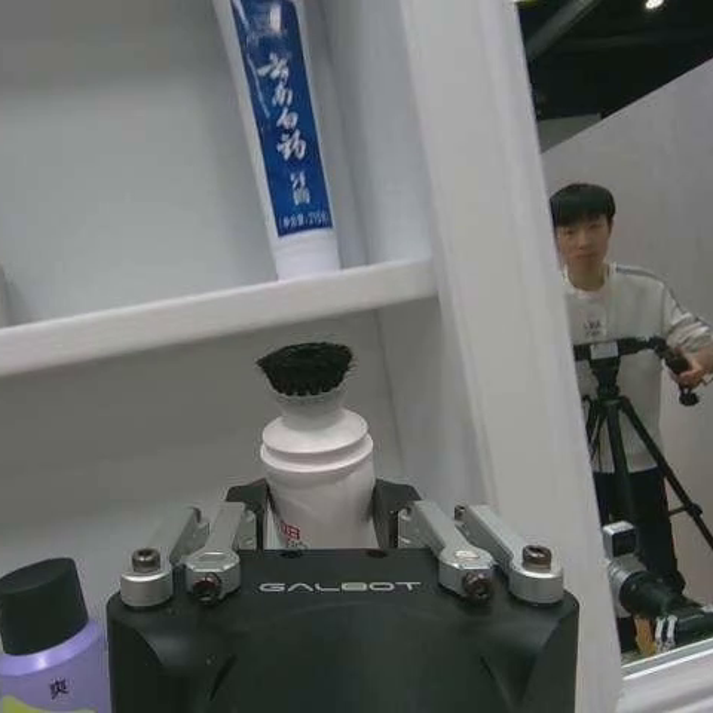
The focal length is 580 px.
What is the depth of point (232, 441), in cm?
32.5
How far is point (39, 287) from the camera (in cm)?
30.5
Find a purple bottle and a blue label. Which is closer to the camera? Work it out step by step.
Purple bottle: at (49, 654), depth ≈ 23.0 cm
Blue label: at (284, 135), depth ≈ 27.6 cm
Comparison: 23.0 < 27.6
Answer: purple bottle
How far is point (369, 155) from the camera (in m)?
0.29
